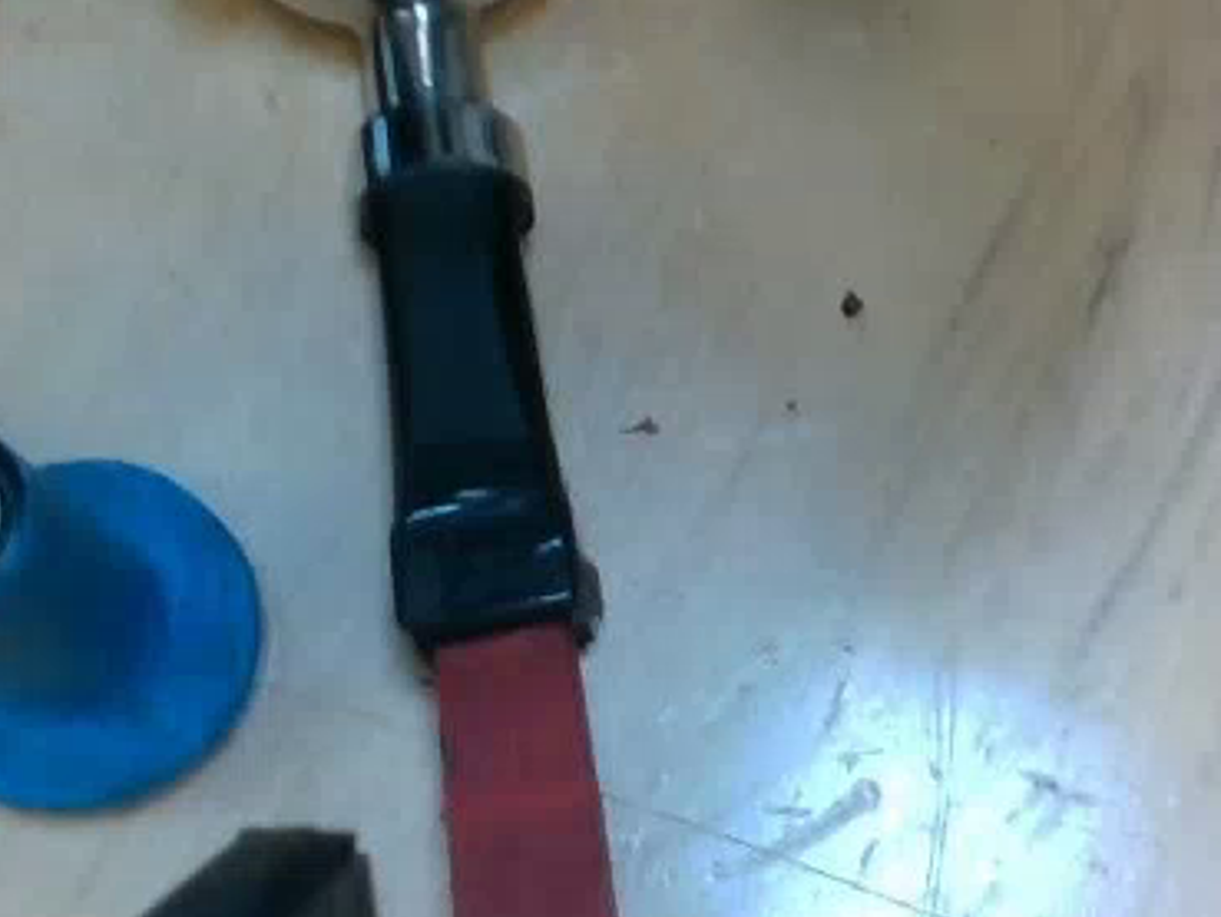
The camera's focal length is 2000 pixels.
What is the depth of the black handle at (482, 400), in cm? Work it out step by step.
True size: about 2.1 cm
Endpoints: (394, 411), (542, 394)
Size in the image = sqrt((542 - 394)^2 + (411 - 394)^2) = 149 px
Distance from the camera = focal length * true size / size in the image = 2000 * 2.1 / 149 = 28.2 cm
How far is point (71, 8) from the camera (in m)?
0.32
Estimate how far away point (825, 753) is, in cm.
30.3
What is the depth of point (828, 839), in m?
0.30
